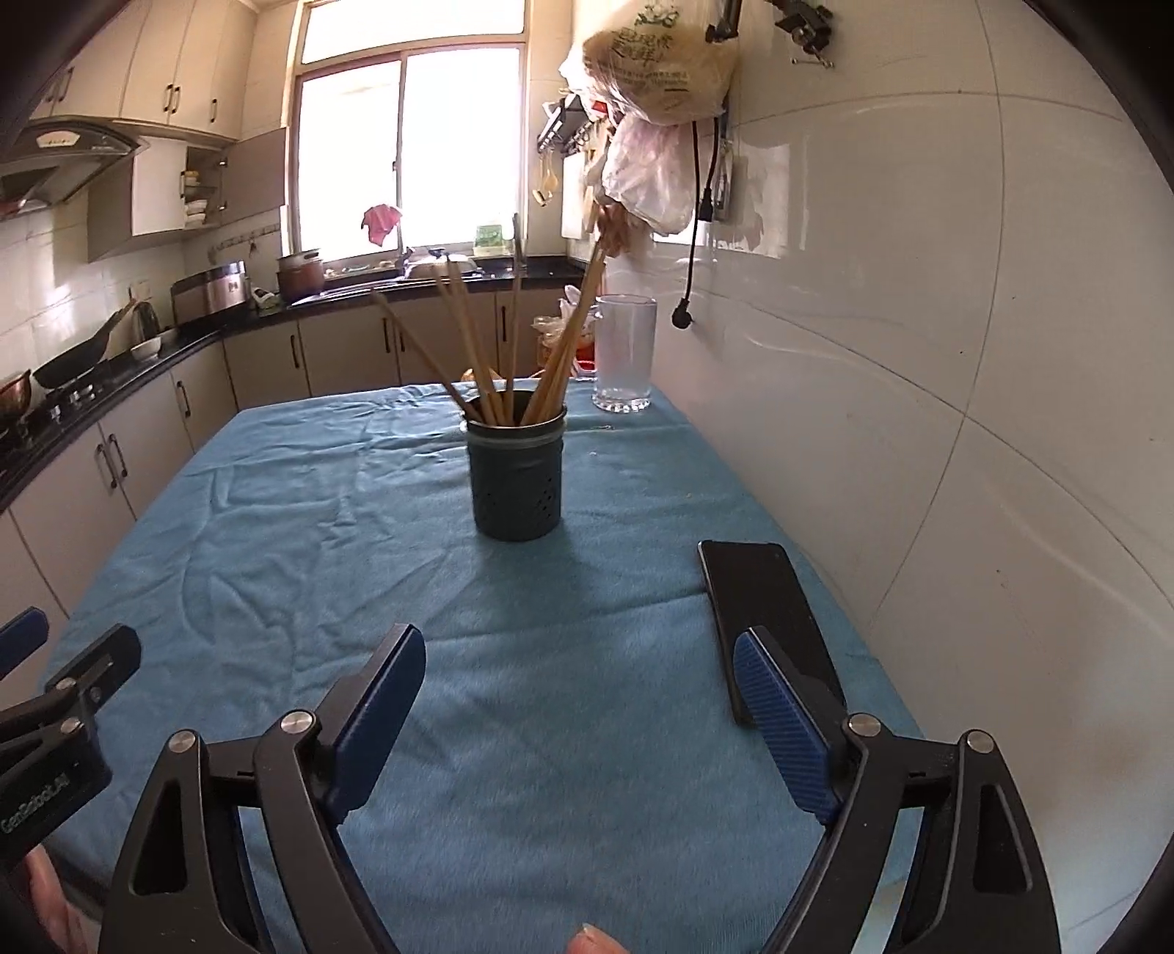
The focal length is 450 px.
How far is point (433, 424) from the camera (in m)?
0.547
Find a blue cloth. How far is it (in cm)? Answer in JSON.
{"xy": [572, 773], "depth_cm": 20.3}
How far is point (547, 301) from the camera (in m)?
1.471
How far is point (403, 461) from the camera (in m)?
0.466
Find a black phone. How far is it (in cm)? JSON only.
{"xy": [752, 581], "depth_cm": 31.2}
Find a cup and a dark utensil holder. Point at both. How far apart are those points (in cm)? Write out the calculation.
Cup: pixel (625, 329), depth ≈ 54.2 cm
Dark utensil holder: pixel (515, 465), depth ≈ 32.2 cm
Gap in the image plane ≈ 22.2 cm
Depth gap = 54.2 - 32.2 = 22.0 cm
Straight-line distance = sqrt(gap in the image plane^2 + depth gap^2) = sqrt(22.2^2 + 22.0^2) = 31.3 cm
